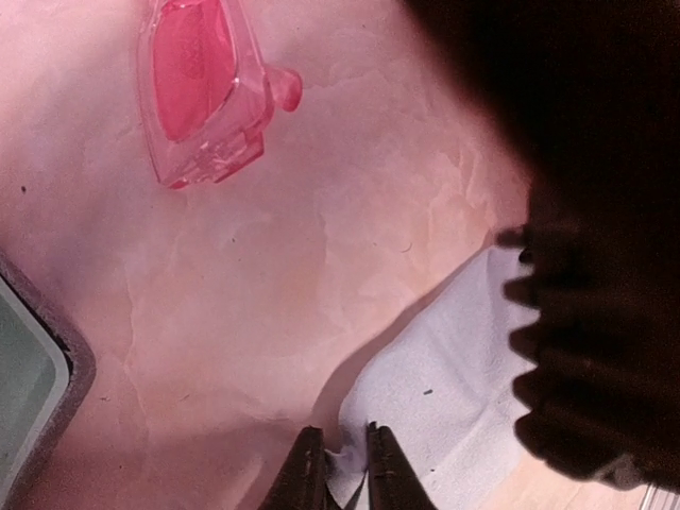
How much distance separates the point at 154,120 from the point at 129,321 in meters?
0.059

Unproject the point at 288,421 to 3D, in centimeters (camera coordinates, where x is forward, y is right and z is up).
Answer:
(9.6, -1.4, -4.6)

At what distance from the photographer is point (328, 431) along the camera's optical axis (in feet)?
0.324

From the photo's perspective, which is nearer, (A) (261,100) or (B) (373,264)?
(A) (261,100)

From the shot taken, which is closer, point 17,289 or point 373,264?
point 17,289

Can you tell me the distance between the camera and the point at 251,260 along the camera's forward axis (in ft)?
0.337

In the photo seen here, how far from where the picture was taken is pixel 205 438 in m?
0.088

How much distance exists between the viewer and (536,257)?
128 millimetres

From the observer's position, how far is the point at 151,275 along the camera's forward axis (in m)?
0.093

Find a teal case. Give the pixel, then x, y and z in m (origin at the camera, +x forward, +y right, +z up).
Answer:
[27, 388], at (0.069, -0.082, -0.035)

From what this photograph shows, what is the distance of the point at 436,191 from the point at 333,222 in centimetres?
4.1

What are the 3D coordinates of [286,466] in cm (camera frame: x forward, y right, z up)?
(7.2, -1.2, -4.6)

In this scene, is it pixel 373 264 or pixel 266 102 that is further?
pixel 373 264

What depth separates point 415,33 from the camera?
149 mm

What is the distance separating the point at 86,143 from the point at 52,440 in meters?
0.085

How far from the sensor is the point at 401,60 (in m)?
0.141

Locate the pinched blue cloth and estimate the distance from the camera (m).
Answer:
(446, 403), 0.110 m

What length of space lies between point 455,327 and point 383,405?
1.37 inches

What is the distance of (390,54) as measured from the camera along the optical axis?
13.9 cm
